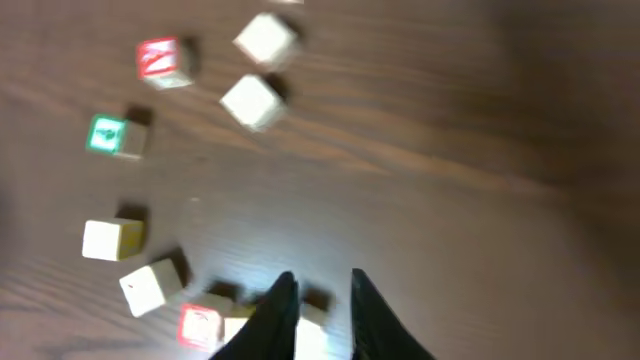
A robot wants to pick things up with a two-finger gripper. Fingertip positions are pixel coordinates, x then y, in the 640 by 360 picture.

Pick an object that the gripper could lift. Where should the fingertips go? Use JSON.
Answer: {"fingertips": [[148, 92], [206, 55]]}

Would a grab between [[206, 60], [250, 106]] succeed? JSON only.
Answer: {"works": false, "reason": "finger_hits_object"}

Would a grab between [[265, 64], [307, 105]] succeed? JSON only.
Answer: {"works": false, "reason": "slips"}

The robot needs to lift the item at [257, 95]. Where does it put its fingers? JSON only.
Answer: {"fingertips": [[229, 83], [288, 132]]}

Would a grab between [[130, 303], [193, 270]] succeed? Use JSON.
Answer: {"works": true}

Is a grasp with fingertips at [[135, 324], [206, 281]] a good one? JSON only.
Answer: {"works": false, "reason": "blocked"}

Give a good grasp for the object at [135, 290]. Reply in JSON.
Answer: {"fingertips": [[125, 305], [195, 261]]}

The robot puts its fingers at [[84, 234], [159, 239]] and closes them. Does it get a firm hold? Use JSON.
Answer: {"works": true}

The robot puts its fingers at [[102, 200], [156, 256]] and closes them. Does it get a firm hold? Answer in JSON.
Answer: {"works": false, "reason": "blocked"}

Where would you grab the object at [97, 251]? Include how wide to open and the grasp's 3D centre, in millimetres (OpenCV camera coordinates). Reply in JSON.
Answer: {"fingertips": [[113, 267], [130, 206]], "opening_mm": 55, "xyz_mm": [-170, 51, 280]}

